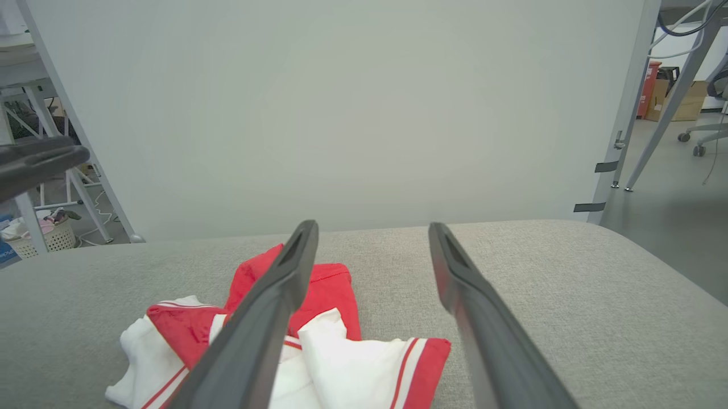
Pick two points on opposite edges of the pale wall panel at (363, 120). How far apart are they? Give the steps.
True span: about 115.4 cm
Edges: (79, 120), (614, 120)
Span in the image = 614 - 79 = 535 px
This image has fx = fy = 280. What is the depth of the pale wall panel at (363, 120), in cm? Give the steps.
Distance = focal length * true span / span in the image = 280 * 115.4 / 535 = 60.4 cm
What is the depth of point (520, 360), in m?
0.057
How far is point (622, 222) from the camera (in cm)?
113.8
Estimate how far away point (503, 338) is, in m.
0.061
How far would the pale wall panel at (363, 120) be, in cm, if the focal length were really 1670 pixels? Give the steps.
Distance = focal length * true span / span in the image = 1670 * 115.4 / 535 = 360.2 cm
